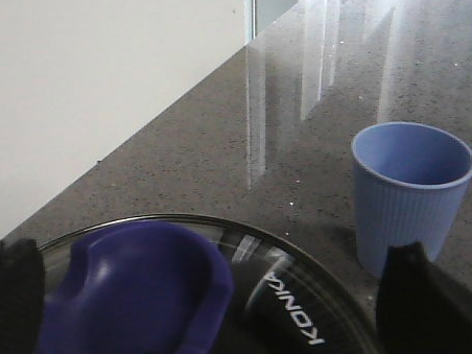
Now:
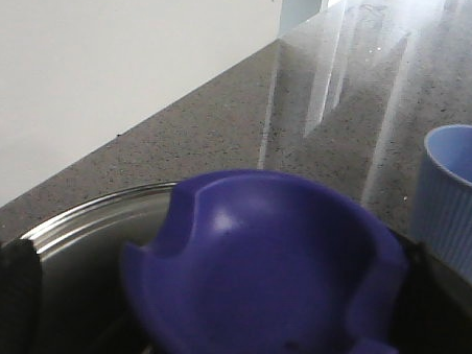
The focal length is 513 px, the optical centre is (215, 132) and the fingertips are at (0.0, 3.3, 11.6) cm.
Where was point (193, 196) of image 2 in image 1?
[87, 251]
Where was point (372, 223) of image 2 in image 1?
[214, 257]
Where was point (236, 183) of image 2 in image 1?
[117, 237]
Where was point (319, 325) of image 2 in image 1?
[168, 334]
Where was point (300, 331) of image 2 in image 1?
[155, 343]
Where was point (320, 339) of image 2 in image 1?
[166, 345]
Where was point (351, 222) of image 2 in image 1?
[201, 258]
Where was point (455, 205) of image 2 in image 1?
[380, 198]
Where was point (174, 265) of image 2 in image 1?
[72, 306]
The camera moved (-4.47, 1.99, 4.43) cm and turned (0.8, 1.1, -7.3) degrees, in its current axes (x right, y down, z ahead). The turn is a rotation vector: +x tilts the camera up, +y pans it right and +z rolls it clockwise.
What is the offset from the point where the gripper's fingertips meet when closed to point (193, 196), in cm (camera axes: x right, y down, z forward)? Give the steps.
In image 1: (87, 251)
Lens distortion: small
Without the rotation = (87, 251) rotated by (-0.8, -1.1, 7.3) degrees = (61, 241)
Parallax in x = 61 - 193 = -132 px
Pixels from centre = 61 - 215 = -154 px
Depth = (focal length · move right - pixels from centre · move ahead) / parallax = (513 · (-4.47) - (-154) · 4.43) / (-132) = (-2293.11 - (-682.22)) / (-132) = -1610.89 / (-132) = 12.2 cm
Right of the camera = (x - centre x) · depth / focal length = (193 - 215) · 12.2 / 513 = -0.5 cm
Down from the camera = (y - centre y) · depth / focal length = (196 - 132) · 12.2 / 513 = 1.5 cm
From the fingertips = (right, down, depth) - fingertips = (-0.5, 1.5, 12.2) - (0.0, 3.3, 11.6) = (-0.5, -1.8, 0.6) cm
Would the fingertips close on that exact spot? maybe
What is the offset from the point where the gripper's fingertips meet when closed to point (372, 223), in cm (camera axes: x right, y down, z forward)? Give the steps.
In image 1: (214, 257)
Lens distortion: small
Without the rotation = (214, 257) rotated by (-0.8, -1.1, 7.3) degrees = (188, 263)
Parallax in x = 188 - 372 = -184 px
Pixels from centre = 188 - 215 = -27 px
Depth = (focal length · move right - pixels from centre · move ahead) / parallax = (513 · (-4.47) - (-27) · 4.43) / (-184) = (-2293.11 - (-119.61)) / (-184) = -2173.5 / (-184) = 11.8 cm
Right of the camera = (x - centre x) · depth / focal length = (372 - 215) · 11.8 / 513 = 3.6 cm
Down from the camera = (y - centre y) · depth / focal length = (223 - 132) · 11.8 / 513 = 2.1 cm
From the fingertips = (right, down, depth) - fingertips = (3.6, 2.1, 11.8) - (0.0, 3.3, 11.6) = (3.6, -1.2, 0.2) cm
Would the fingertips close on that exact spot? maybe
